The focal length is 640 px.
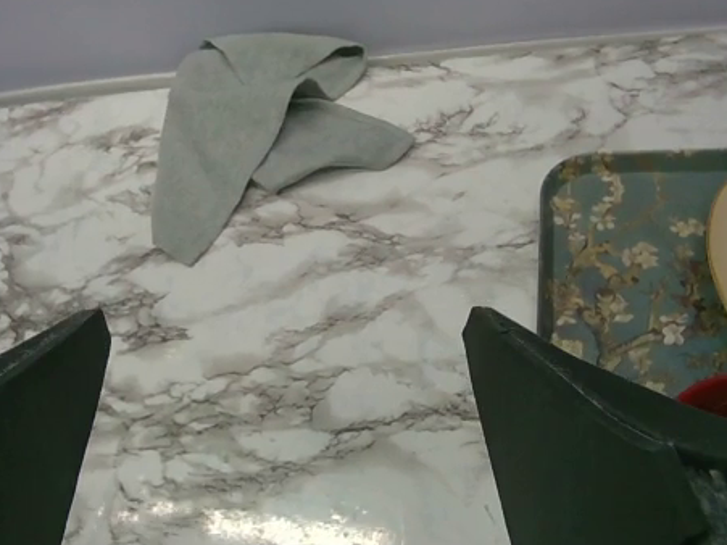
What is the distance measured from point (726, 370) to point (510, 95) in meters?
0.31

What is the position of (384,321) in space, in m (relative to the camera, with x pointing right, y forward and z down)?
(0.016, 0.531, 0.040)

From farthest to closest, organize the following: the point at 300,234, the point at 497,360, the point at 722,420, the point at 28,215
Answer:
the point at 28,215 > the point at 300,234 > the point at 497,360 > the point at 722,420

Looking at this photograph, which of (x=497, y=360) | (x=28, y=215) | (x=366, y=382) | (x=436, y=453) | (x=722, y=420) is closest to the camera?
(x=722, y=420)

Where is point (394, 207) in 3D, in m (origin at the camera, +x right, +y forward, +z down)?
(0.027, 0.587, -0.061)

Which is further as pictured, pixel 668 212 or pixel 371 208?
pixel 371 208

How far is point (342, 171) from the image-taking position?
62.3 centimetres

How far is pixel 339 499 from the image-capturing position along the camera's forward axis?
1.536 ft

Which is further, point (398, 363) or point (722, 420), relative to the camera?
point (398, 363)

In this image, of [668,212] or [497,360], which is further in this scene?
[668,212]

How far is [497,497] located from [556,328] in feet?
0.43

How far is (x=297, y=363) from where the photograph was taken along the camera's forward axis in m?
0.53

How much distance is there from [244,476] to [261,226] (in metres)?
0.23

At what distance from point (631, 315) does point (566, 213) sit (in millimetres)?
102

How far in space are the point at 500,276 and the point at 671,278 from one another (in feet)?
0.41

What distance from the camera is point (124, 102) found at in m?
0.76

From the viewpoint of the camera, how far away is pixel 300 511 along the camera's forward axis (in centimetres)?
46.9

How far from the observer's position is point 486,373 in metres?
0.14

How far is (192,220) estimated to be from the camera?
63.0 cm

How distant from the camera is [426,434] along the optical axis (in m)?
0.48

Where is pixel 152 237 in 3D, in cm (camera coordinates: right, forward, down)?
(-21.6, 63.2, -3.5)

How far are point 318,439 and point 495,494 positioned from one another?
0.14 metres

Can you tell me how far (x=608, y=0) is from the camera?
618mm
